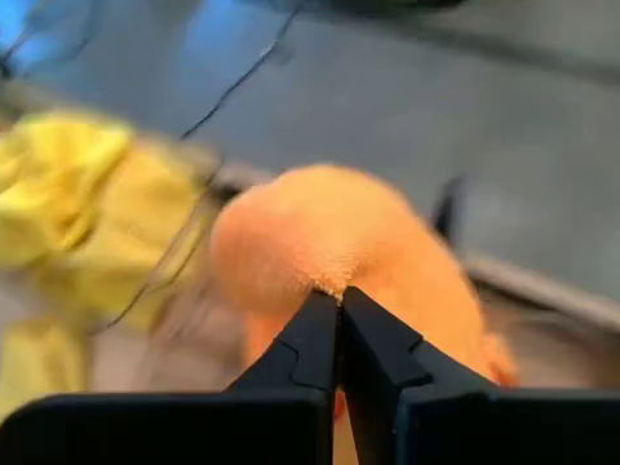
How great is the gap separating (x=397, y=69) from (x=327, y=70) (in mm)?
278

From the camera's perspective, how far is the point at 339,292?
101 mm

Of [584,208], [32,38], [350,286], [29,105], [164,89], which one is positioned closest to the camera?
[350,286]

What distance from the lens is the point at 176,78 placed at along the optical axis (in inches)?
69.88

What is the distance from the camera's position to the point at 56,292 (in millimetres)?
377

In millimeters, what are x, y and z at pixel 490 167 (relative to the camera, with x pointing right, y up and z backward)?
(603, 219, -1414)

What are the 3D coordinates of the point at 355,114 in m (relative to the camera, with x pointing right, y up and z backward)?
(0.172, 0.446, -1.583)

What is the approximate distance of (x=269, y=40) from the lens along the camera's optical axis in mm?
1823

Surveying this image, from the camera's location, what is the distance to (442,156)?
1.451 m

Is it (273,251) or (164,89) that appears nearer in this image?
(273,251)

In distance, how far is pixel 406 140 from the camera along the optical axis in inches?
59.20

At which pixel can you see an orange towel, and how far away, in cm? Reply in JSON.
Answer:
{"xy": [331, 239], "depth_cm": 11.5}

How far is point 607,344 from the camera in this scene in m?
0.327

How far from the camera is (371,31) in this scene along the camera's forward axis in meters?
1.780

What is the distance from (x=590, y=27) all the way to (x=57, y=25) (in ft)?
7.821

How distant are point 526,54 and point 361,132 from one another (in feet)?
2.414

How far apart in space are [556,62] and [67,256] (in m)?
1.824
